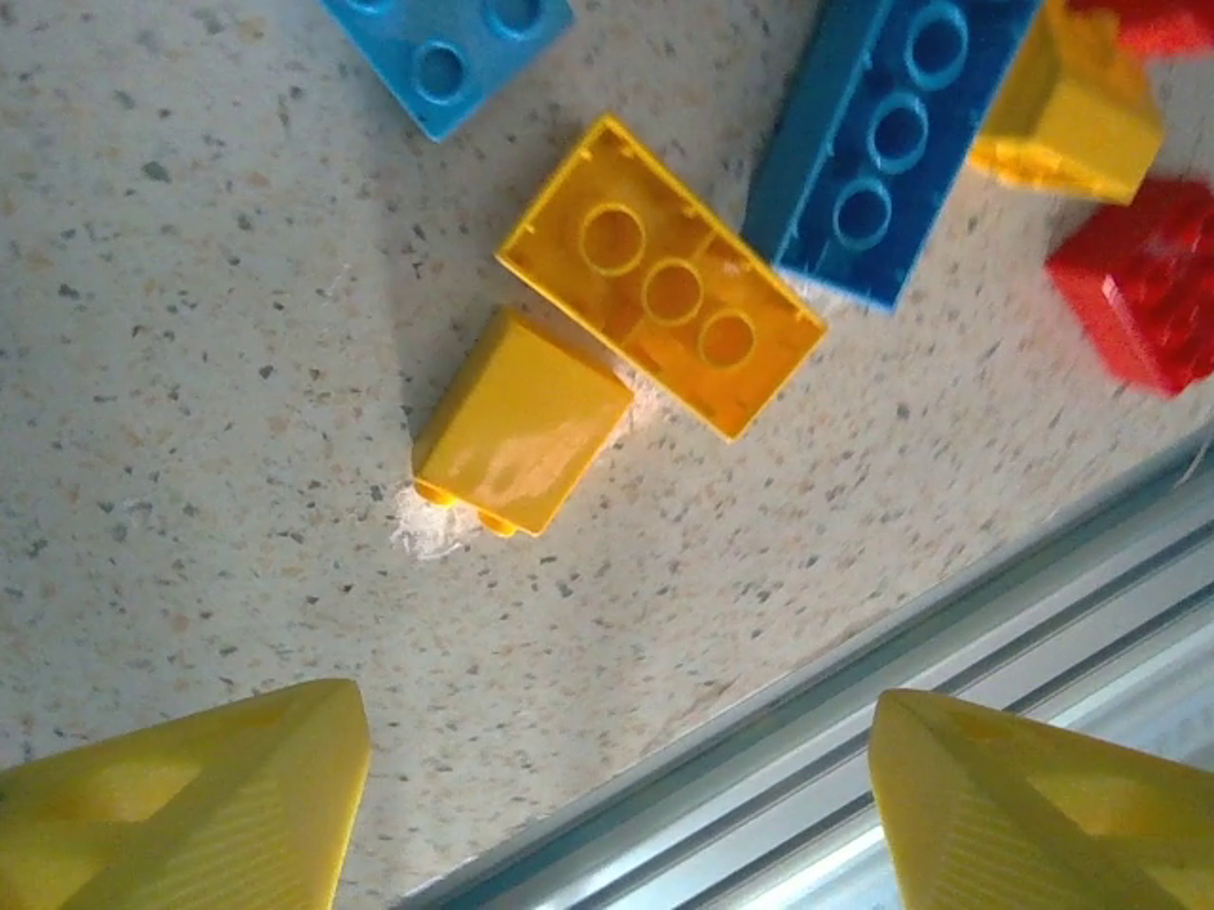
width of the small yellow brick at column 522, row 423 more than 5 cm? Reply YES or NO.
NO
If the robot picked up the upturned yellow brick at column 662, row 275, which way would it have to carry it in the image to reach the small yellow brick at column 522, row 423, down or up?
down
